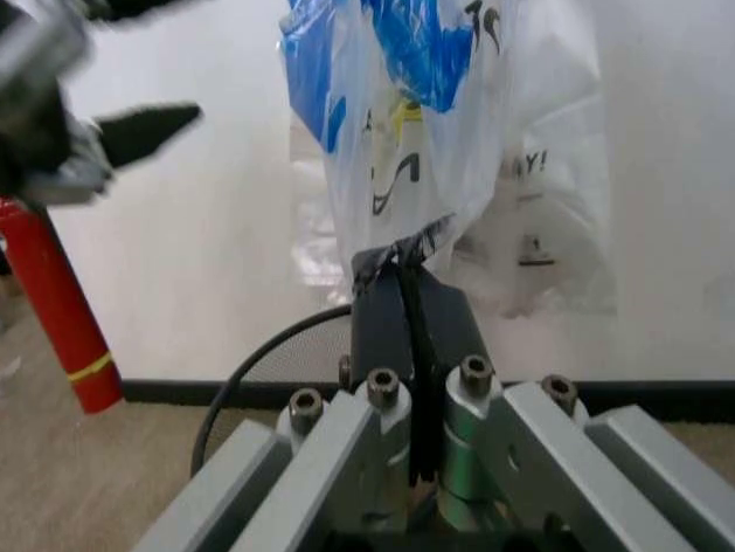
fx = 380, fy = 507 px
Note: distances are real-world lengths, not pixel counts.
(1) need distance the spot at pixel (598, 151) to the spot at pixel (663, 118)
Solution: about 154 mm
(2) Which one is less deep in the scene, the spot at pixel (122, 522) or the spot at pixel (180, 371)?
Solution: the spot at pixel (122, 522)
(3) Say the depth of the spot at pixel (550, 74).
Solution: about 350 mm
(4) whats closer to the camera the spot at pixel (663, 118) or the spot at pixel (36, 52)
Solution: the spot at pixel (36, 52)
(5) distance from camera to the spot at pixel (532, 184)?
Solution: about 371 mm
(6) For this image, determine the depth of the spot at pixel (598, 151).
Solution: about 334 mm
